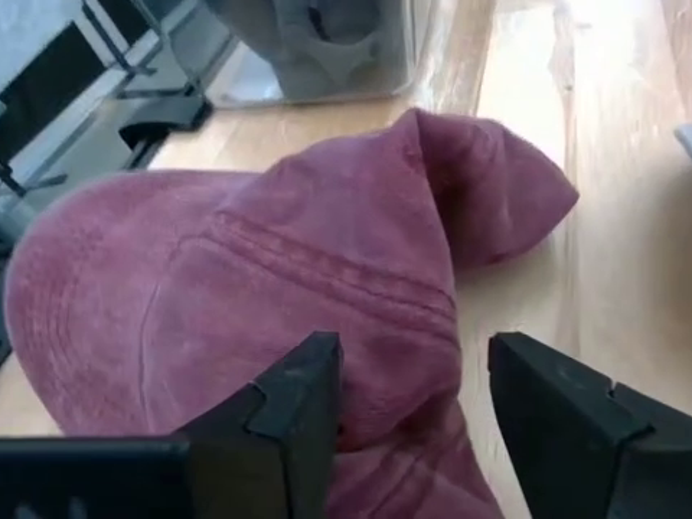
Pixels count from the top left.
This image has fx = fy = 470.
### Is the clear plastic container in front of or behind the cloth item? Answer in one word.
Behind

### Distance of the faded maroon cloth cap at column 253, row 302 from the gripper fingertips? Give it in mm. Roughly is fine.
42 millimetres

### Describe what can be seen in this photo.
A faded maroon cloth item with stitched seams, which looks like a cap, lies between two dark gripper fingers. Behind it is a clear plastic container with something grey inside. Dark and metallic equipment is visible in the blurry upper left.

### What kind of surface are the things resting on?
They are resting on a light wooden surface.

